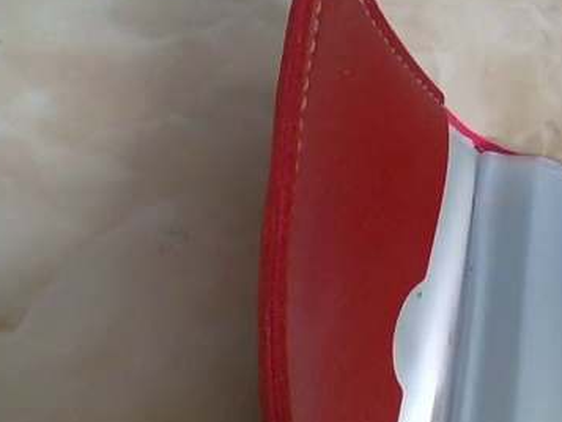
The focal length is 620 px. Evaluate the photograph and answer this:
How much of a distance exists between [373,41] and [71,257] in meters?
0.062

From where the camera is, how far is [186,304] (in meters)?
0.105

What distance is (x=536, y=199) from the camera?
0.453 feet

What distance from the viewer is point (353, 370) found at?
10.4 cm

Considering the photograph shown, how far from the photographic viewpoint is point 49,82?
10.0 cm

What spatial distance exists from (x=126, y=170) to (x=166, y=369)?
34 millimetres

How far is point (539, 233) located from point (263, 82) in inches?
2.69

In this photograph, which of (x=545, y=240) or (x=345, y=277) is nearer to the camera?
(x=345, y=277)

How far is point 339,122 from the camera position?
0.099m

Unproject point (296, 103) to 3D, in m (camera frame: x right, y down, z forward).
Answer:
(0.002, -0.015, 0.088)

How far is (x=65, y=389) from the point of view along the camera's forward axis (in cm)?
9.3

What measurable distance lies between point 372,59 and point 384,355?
53 millimetres

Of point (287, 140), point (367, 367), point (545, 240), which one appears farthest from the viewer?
point (545, 240)

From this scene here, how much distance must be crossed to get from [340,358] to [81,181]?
5.1 centimetres

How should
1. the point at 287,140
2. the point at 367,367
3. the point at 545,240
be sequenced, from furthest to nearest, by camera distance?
the point at 545,240 → the point at 367,367 → the point at 287,140

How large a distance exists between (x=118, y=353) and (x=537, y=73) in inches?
5.26

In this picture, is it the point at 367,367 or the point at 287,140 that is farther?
the point at 367,367

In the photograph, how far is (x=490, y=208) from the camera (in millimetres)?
137

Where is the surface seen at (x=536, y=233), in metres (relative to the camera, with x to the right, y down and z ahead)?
(0.056, 0.005, 0.136)

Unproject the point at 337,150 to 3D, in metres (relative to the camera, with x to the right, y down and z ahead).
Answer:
(0.009, -0.009, 0.099)

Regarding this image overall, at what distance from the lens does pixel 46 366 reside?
0.092m

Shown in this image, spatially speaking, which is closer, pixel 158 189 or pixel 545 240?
pixel 158 189

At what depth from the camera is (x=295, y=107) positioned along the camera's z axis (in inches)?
3.47
